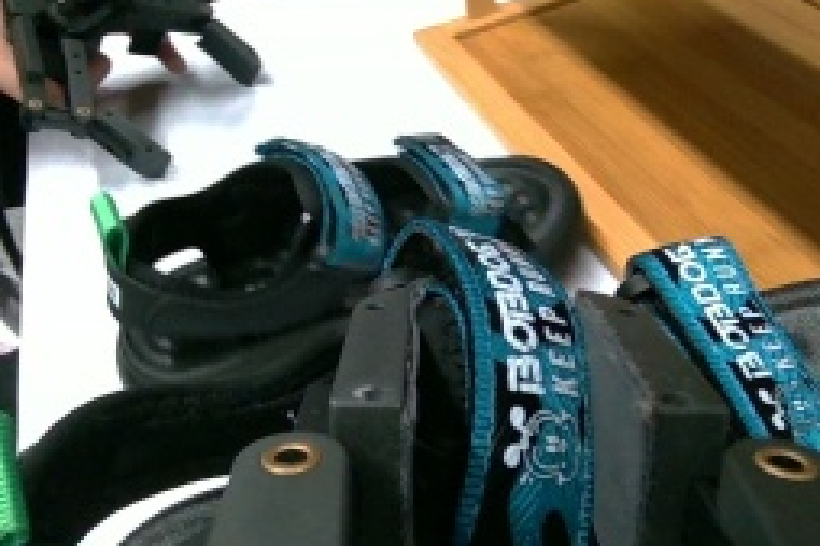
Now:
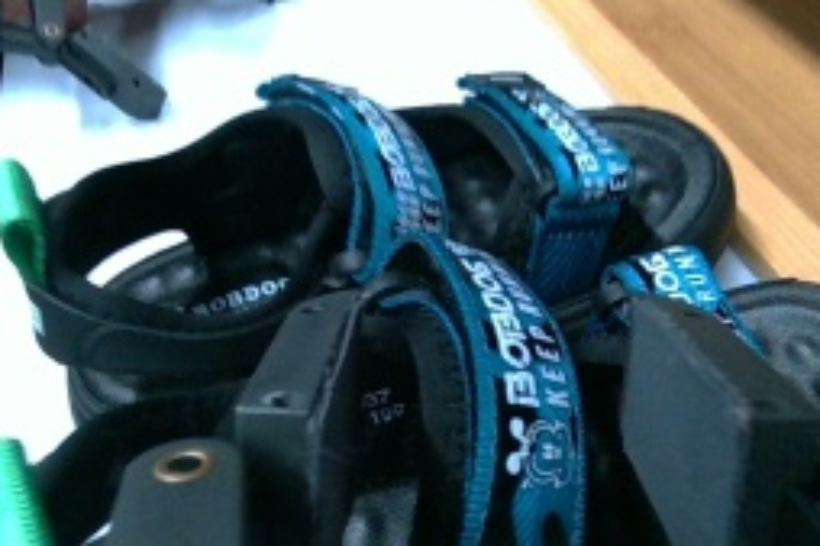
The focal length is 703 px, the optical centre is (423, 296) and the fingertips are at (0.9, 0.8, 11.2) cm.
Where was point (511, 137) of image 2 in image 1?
[428, 177]
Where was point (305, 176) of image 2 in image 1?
[288, 207]
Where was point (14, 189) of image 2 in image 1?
[109, 208]
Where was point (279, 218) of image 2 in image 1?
[268, 240]
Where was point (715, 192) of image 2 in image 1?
[567, 209]
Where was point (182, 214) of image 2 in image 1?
[202, 236]
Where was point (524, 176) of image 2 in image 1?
[437, 201]
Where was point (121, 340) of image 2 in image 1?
[173, 308]
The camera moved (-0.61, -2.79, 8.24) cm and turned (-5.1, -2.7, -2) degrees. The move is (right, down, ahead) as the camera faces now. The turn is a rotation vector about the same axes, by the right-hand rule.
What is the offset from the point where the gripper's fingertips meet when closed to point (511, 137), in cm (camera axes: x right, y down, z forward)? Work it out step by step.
Match in image 1: (428, 177)
Lens distortion: small
With the camera's turn undone = (428, 177) rotated by (5.1, 2.7, 2) degrees = (467, 112)
Parallax in x = 467 - 511 = -44 px
Pixels from centre = 467 - 423 = 44 px
Depth = (focal length * move right - pixels from centre * move ahead) / parallax = (703 * (-0.61) - 44 * 8.24) / (-44) = (-428.83 - 362.56) / (-44) = -791.39 / (-44) = 18.0 cm
Right of the camera = (x - centre x) * depth / focal length = (511 - 423) * 18.0 / 703 = 2.3 cm
Down from the camera = (y - centre y) * depth / focal length = (137 - 296) * 18.0 / 703 = -4.1 cm
Offset = (right, down, depth) - fingertips = (2.3, -4.1, 18.0) - (0.9, 0.8, 11.2) = (1.4, -4.9, 6.8) cm
Between the fingers? no
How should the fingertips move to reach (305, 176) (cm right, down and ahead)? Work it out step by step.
Match in image 1: (288, 207)
Lens distortion: small
With the camera's turn undone = (288, 207) rotated by (5.1, 2.7, 2) degrees = (325, 139)
Parallax in y = 139 - 176 = -37 px
Pixels from centre = 139 - 296 = -157 px
Depth = (focal length * move down - pixels from centre * move ahead) / parallax = (703 * (-2.79) - (-157) * 8.24) / (-37) = (-1961.37 - (-1293.68)) / (-37) = -667.69 / (-37) = 18.0 cm
Right of the camera = (x - centre x) * depth / focal length = (305 - 423) * 18.0 / 703 = -3.0 cm
Down from the camera = (y - centre y) * depth / focal length = (176 - 296) * 18.0 / 703 = -3.1 cm
Offset = (right, down, depth) - fingertips = (-3.0, -3.1, 18.0) - (0.9, 0.8, 11.2) = (-3.9, -3.9, 6.8) cm
Between the fingers? no
